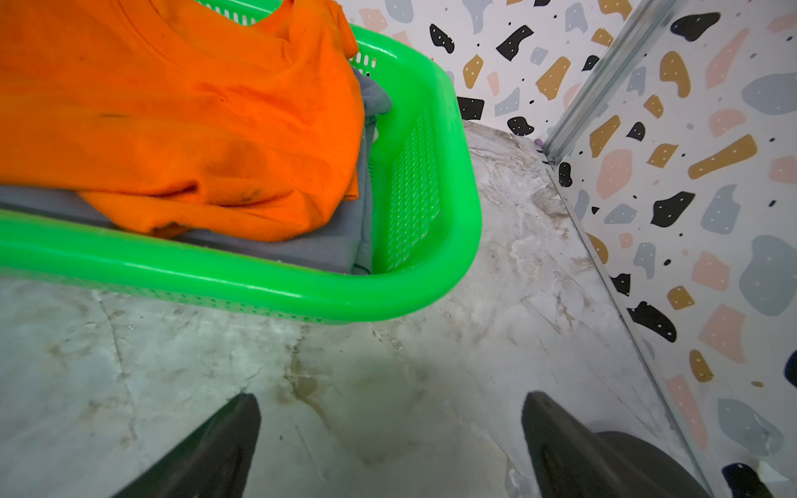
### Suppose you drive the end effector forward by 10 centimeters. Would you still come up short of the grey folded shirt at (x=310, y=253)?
Nope

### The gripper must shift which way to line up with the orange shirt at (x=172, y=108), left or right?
Left

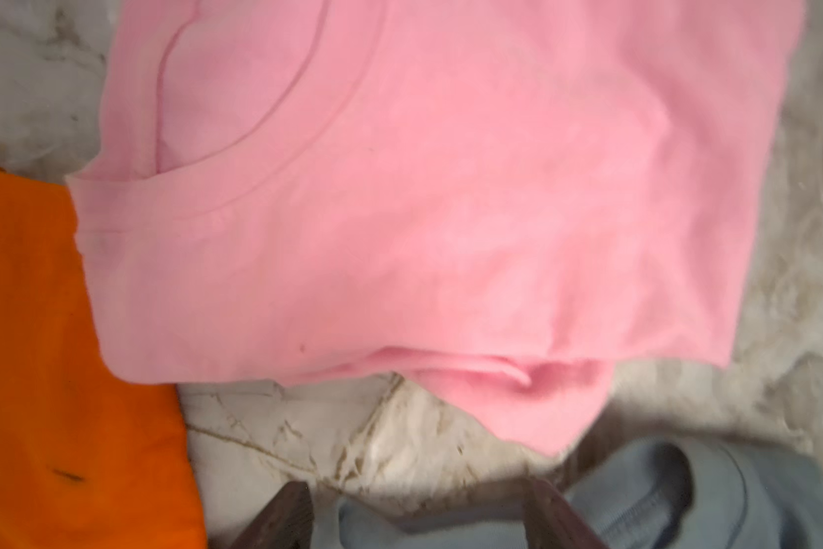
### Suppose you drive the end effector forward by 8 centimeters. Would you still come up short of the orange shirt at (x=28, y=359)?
Nope

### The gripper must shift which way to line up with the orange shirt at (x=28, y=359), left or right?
Left

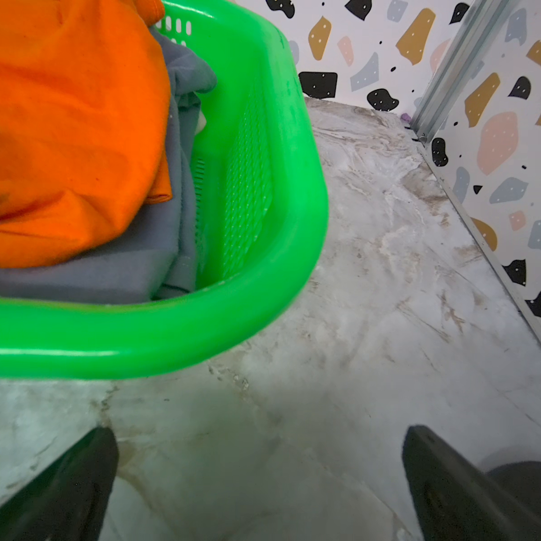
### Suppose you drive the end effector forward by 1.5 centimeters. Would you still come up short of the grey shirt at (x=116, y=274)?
Yep

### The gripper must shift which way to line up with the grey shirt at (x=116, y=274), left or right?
Left

